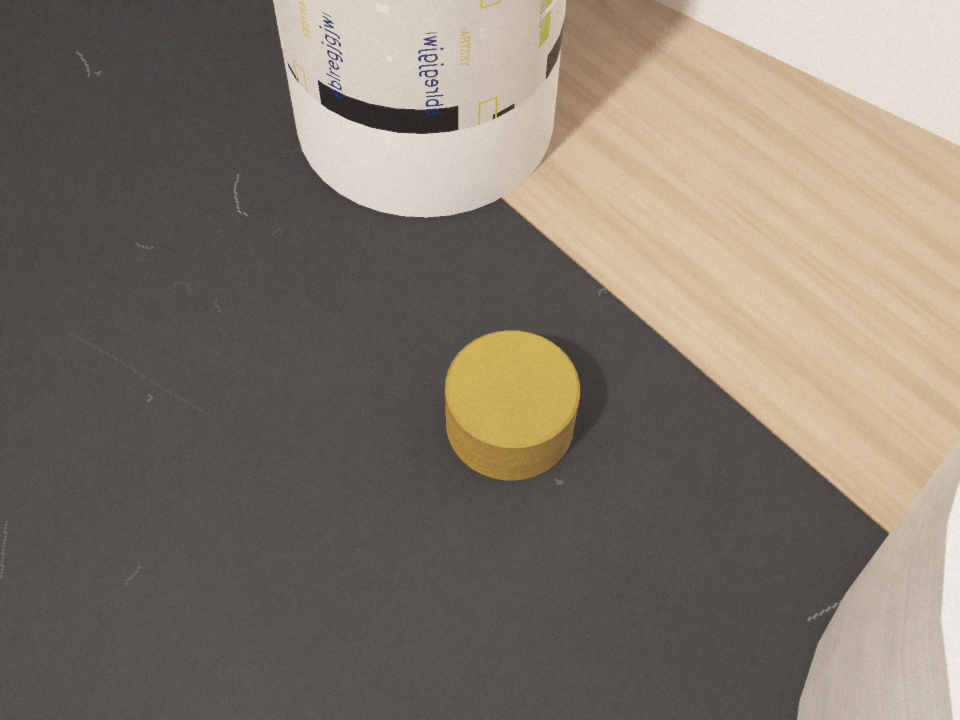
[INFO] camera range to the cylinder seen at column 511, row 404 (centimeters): 32
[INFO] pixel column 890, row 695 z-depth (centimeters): 22
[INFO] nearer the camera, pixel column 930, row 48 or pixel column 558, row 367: pixel column 558, row 367
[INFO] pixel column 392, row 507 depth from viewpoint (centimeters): 33
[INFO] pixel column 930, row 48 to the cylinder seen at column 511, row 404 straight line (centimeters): 19
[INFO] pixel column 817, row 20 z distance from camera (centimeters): 39
